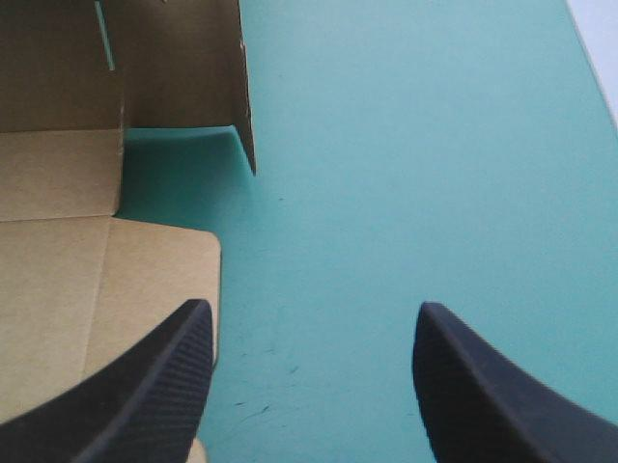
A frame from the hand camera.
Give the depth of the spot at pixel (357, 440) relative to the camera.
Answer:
0.329m
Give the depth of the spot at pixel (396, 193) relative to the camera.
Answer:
0.440m
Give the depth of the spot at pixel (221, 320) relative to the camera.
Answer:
0.375m
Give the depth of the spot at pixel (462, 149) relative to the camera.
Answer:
0.473m
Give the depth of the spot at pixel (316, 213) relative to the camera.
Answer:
0.424m
